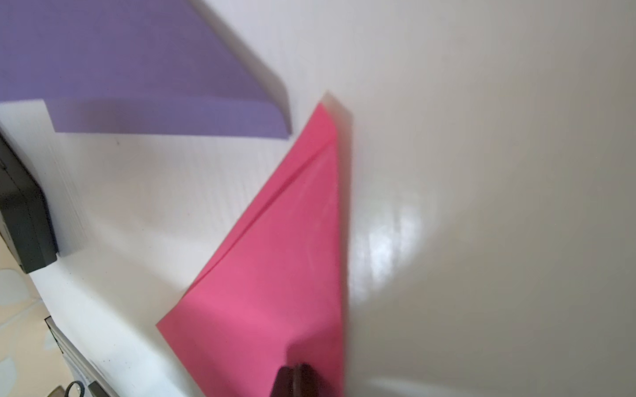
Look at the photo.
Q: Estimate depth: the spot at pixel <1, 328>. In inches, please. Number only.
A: 18.1
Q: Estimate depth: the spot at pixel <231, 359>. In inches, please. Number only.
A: 4.5
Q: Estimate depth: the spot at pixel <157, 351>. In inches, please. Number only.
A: 7.1
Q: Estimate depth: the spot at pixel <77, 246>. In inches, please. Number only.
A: 7.8
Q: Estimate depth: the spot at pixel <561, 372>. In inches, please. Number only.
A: 2.0
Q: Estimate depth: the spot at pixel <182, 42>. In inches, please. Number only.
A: 2.4
